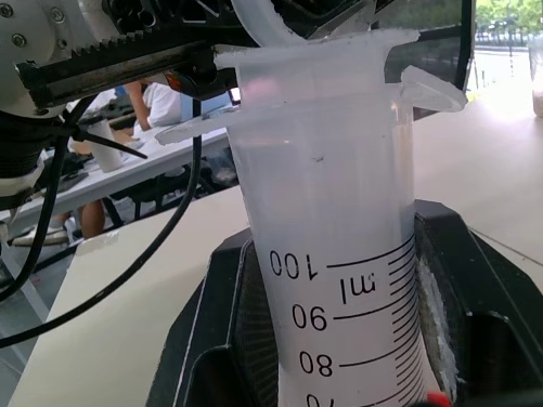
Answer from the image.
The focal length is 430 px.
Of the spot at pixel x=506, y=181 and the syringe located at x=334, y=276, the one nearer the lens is the syringe located at x=334, y=276.
